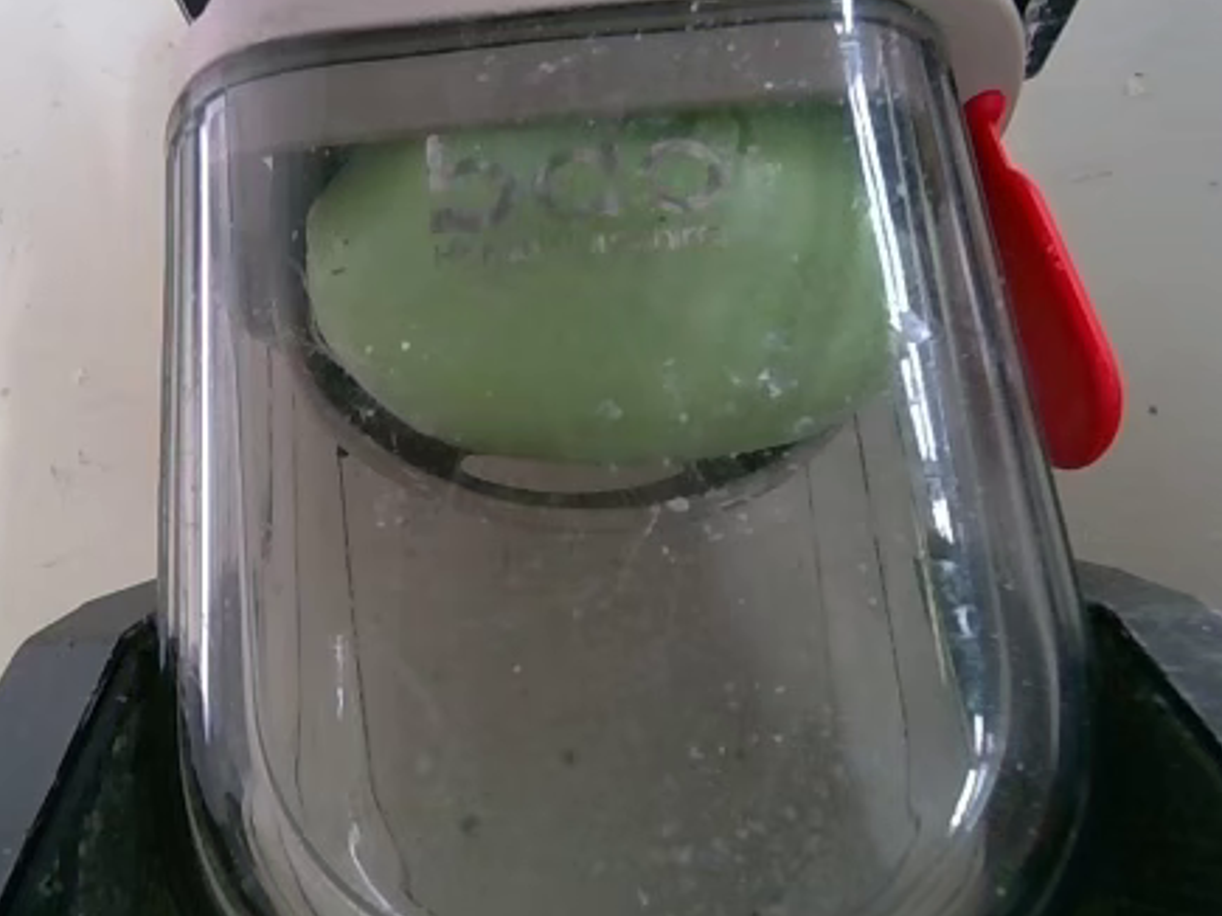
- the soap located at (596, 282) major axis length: 39 mm.
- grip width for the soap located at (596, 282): 25 mm.
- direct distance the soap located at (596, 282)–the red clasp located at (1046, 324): 42 mm.
